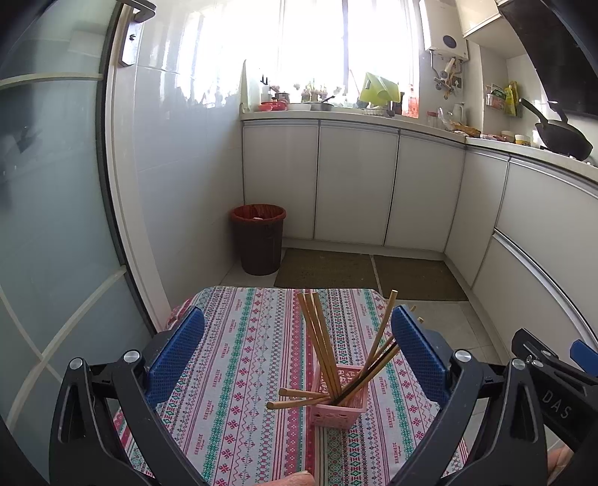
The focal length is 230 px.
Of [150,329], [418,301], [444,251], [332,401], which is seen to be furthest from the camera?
[444,251]

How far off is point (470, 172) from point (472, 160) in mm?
63

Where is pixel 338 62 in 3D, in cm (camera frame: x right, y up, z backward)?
(29.1, 136.9, -131.9)

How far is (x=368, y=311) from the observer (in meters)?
0.534

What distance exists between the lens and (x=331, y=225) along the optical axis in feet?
4.057

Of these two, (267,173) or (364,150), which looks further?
(267,173)

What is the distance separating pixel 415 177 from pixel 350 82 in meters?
0.947

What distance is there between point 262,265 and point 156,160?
70.4 cm

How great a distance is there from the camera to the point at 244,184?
3.929 feet

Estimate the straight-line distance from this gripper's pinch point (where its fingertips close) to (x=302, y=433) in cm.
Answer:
29.9

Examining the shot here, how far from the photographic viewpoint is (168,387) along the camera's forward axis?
6.6 centimetres

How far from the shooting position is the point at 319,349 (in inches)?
11.65

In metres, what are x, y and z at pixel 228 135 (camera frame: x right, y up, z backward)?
(-0.321, 0.496, -0.928)

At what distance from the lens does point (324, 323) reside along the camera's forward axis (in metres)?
0.299

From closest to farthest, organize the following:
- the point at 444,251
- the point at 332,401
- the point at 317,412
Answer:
the point at 317,412, the point at 332,401, the point at 444,251

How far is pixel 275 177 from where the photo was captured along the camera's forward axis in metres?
1.154

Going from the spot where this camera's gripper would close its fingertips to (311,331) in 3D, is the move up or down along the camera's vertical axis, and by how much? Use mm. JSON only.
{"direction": "down", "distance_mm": 82}

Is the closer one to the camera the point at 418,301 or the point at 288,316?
the point at 288,316

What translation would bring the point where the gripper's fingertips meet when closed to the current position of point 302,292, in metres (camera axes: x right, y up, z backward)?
(0.008, -0.087, -0.454)

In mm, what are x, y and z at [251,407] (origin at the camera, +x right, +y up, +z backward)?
(-81, -275, -313)

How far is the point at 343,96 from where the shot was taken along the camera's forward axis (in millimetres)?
1423

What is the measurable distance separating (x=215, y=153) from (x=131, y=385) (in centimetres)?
95.1

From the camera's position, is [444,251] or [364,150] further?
[444,251]

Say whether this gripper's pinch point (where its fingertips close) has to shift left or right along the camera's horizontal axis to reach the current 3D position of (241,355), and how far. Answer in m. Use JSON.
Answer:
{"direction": "left", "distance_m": 0.116}

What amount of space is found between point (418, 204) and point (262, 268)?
877mm

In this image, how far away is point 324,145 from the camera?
41.28 inches

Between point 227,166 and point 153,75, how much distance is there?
1.944 ft
